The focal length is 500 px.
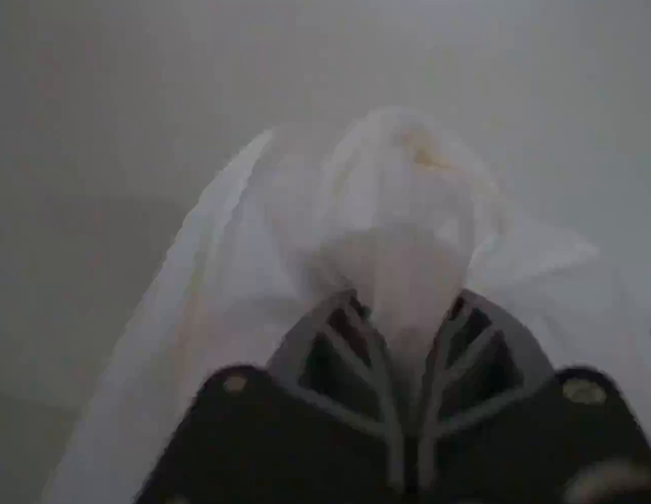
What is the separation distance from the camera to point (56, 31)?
0.44 m

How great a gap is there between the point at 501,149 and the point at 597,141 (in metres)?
0.09

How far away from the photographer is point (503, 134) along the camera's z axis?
408 millimetres

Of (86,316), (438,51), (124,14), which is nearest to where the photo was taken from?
(438,51)

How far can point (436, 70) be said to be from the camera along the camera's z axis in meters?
0.40

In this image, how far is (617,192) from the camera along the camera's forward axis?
1.342 ft

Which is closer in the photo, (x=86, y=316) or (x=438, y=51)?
(x=438, y=51)

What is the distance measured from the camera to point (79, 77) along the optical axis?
45.4 centimetres

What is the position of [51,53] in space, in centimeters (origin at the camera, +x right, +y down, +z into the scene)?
(-26.4, -17.8, 45.0)

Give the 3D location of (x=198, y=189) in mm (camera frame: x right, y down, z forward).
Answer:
(-120, -56, 475)

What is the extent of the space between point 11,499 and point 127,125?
37.8 centimetres

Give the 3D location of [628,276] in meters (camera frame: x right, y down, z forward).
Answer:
(0.287, 0.033, 0.437)

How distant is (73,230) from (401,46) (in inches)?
14.59

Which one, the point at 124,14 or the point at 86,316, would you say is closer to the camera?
the point at 124,14

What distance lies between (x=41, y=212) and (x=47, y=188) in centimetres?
2.8

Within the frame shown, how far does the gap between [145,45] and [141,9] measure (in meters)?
0.03

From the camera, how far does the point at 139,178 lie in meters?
0.48

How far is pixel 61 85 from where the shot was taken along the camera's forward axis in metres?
0.46

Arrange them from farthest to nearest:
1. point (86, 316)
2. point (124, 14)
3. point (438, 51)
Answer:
point (86, 316) → point (124, 14) → point (438, 51)

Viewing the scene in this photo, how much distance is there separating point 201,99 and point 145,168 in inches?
3.43

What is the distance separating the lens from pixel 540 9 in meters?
0.36

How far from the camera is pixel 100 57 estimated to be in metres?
0.44

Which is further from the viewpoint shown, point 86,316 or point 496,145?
point 86,316
